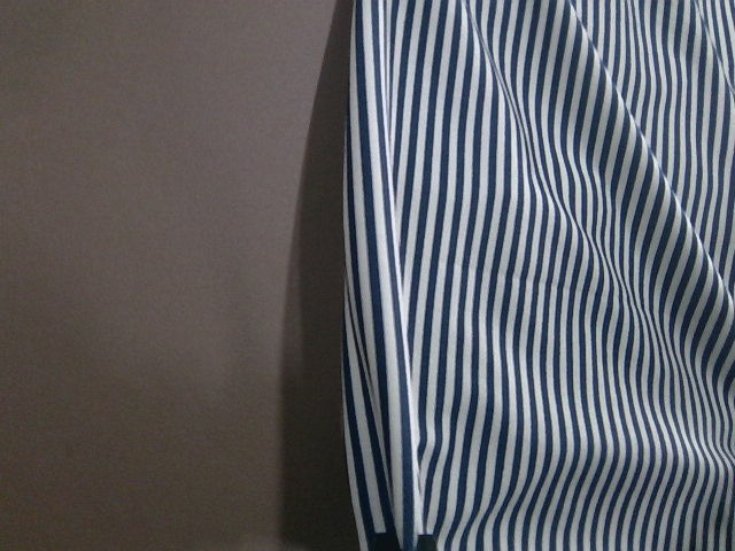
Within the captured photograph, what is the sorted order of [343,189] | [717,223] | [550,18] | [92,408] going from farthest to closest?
1. [717,223]
2. [550,18]
3. [343,189]
4. [92,408]

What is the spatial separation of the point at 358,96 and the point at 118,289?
9.8cm

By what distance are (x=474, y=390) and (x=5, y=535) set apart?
0.147 m

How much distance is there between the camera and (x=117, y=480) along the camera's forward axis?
152mm

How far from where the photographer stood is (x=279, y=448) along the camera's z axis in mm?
171

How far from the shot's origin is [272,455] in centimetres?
17.0

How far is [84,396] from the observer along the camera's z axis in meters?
0.152

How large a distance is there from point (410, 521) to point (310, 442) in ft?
0.164

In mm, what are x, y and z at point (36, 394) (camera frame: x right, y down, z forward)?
(-92, 32, 148)

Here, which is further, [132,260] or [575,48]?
[575,48]

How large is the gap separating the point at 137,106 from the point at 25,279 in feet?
0.207

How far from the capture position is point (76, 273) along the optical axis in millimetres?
156

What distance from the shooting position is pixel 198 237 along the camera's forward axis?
0.561ft

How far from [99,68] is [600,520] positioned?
0.243 metres

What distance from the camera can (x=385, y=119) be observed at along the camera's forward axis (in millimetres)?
181

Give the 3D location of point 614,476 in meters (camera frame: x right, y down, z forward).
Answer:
(0.097, 0.078, 0.211)

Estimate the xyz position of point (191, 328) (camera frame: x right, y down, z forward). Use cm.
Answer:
(-5.5, 1.6, 16.6)

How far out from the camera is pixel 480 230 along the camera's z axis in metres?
0.203

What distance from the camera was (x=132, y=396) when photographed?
6.19 inches

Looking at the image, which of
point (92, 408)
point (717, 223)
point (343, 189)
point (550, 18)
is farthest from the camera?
point (717, 223)

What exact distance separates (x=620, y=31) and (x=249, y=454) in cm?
24.3

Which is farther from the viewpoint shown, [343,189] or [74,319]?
[343,189]

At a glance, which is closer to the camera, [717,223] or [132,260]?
[132,260]
